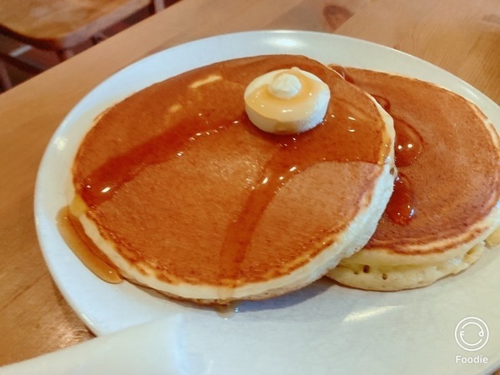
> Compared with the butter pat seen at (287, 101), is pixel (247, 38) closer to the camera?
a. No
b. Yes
a
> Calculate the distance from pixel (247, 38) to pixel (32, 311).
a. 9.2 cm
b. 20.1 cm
b
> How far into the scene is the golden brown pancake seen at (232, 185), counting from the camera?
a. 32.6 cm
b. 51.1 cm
a
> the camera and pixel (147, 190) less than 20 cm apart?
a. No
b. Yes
a
